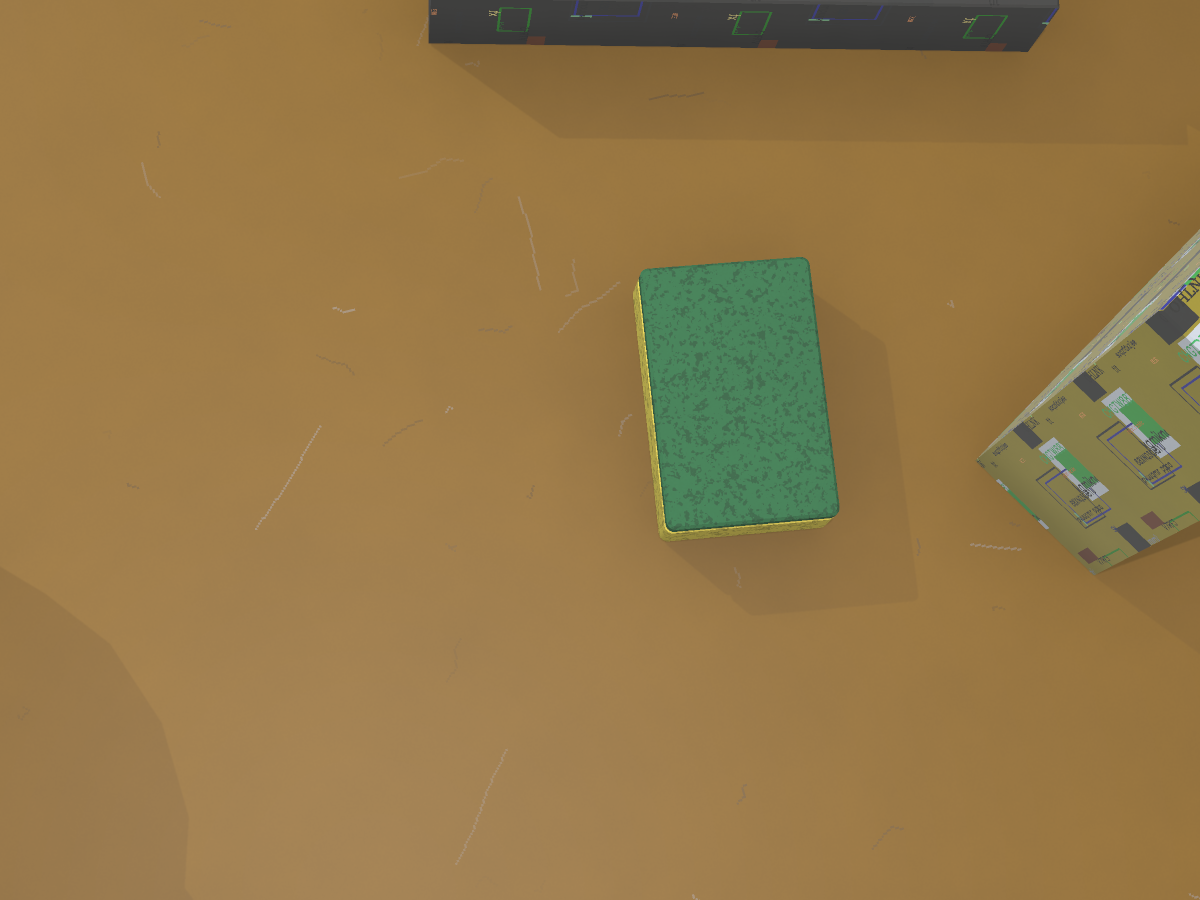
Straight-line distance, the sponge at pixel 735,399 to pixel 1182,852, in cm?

~21.7 cm

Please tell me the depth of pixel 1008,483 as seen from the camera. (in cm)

~84.2 cm

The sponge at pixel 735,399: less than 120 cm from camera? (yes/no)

yes

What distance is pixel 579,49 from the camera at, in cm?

~86.9 cm

